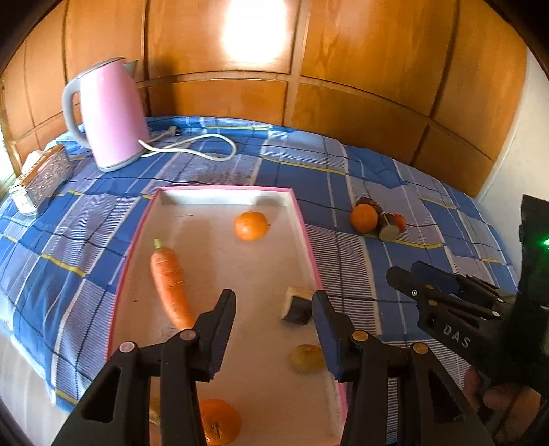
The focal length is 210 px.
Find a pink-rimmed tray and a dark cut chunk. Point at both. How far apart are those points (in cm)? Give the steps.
Pink-rimmed tray: pixel (305, 237), depth ~ 22.6 cm
Dark cut chunk: pixel (297, 305), depth ~ 16.8 cm
Offset in the image plane ~ 5.9 cm
Depth offset = 22.6 - 16.8 = 5.8 cm
Distance = sqrt(offset in the image plane**2 + depth offset**2) = sqrt(5.9**2 + 5.8**2) = 8.3 cm
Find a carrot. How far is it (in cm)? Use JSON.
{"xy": [168, 281], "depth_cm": 16.8}
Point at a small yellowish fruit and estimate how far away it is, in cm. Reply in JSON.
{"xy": [307, 359], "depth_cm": 14.6}
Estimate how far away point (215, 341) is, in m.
0.08
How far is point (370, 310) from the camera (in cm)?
20.2
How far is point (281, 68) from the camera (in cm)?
35.8
